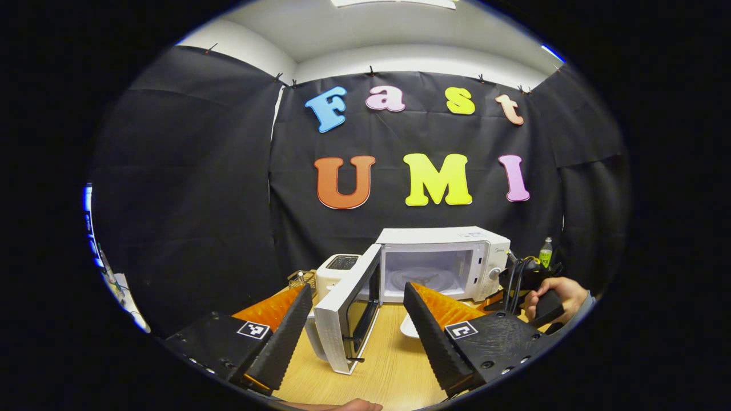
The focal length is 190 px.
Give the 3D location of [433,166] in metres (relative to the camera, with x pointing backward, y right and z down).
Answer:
(-0.870, 0.358, -0.243)

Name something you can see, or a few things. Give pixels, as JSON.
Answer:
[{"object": "open microwave", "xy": [440, 262]}]

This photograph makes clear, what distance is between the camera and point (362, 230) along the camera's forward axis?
909mm

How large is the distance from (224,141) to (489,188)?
1.388 m

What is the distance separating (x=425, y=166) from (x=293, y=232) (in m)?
0.816

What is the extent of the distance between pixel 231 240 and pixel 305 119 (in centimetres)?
88.7

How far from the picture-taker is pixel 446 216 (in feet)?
2.790

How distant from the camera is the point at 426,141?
2.869ft

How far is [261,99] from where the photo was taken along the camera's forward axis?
2.675 feet

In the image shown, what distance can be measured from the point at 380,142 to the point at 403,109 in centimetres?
28.4

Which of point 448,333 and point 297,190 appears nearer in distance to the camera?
point 448,333

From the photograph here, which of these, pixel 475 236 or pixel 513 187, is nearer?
pixel 475 236

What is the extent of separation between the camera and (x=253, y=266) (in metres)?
0.782

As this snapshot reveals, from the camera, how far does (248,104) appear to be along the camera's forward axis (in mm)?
743

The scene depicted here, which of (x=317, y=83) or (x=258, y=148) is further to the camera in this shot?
(x=317, y=83)

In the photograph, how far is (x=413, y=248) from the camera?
0.485 metres

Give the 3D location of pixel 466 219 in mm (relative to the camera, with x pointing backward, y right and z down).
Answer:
(-823, 518, 63)

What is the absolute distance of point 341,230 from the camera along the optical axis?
92.0 centimetres
